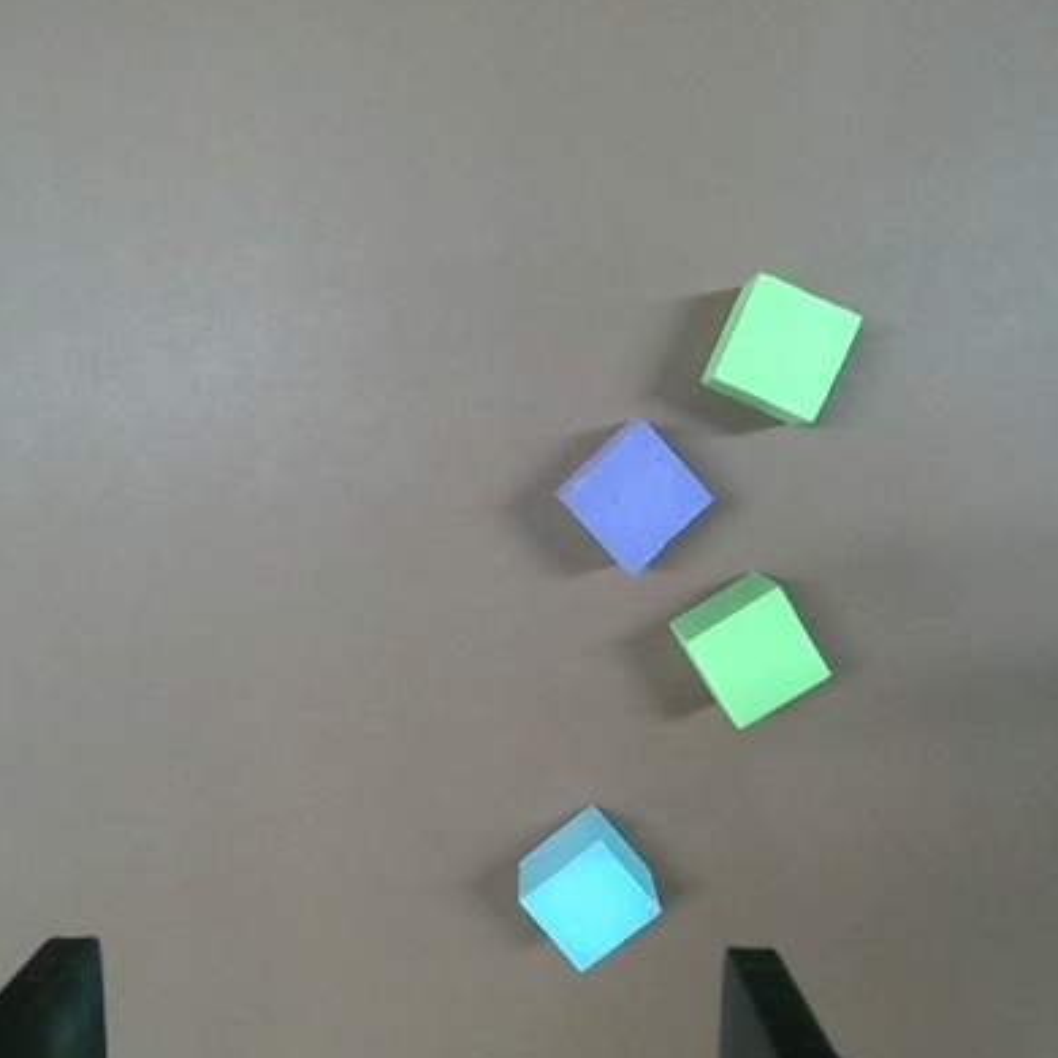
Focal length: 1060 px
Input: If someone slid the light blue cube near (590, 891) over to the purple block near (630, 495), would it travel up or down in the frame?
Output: Up
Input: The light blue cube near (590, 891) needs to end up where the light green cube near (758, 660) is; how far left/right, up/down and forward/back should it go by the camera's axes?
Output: Right 9.1 centimetres, up 13.6 centimetres, back 2.7 centimetres
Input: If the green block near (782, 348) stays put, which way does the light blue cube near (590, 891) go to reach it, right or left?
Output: Right
